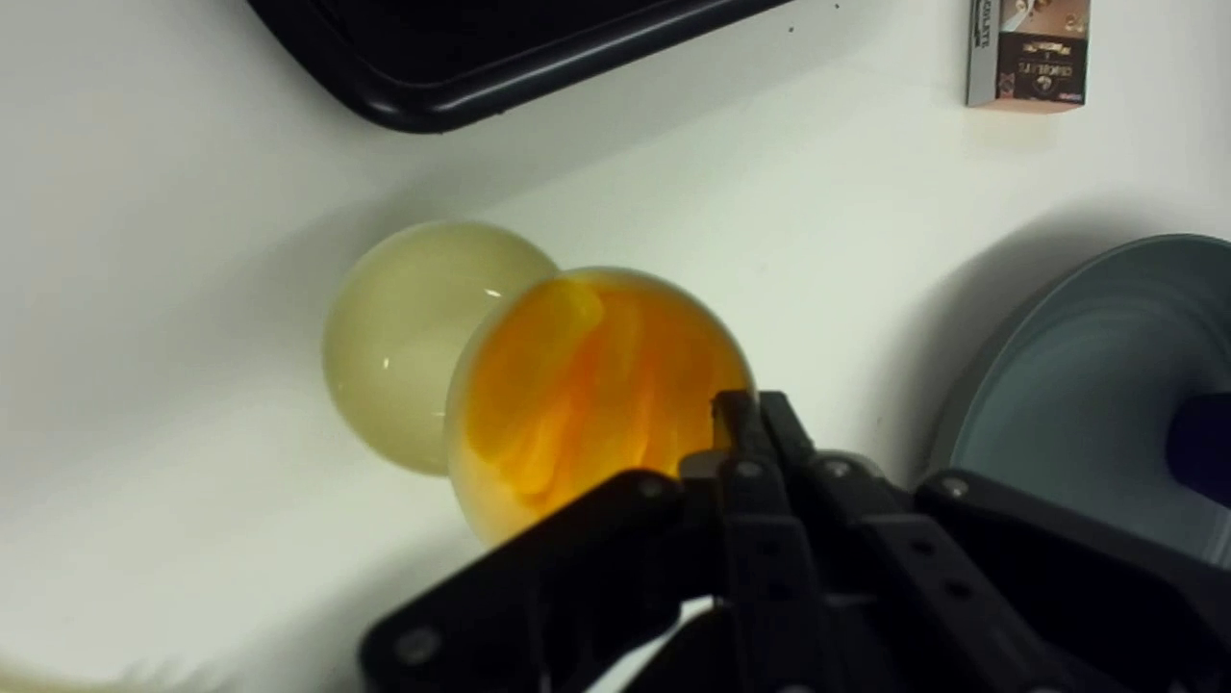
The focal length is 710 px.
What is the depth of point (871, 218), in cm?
31.0
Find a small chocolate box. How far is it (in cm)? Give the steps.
Pixel: (1043, 58)
Edge pixels: (968, 52), (1088, 57)
Size in the image = sqrt((1088 - 968)^2 + (57 - 52)^2) = 120 px
Actual size ≈ 5.3 cm
Distance from the camera = focal length * actual size / size in the image = 710 * 5.3 / 120 = 31.4 cm
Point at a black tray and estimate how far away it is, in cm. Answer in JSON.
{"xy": [539, 63], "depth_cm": 22.4}
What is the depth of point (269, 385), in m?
0.245
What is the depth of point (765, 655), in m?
0.076
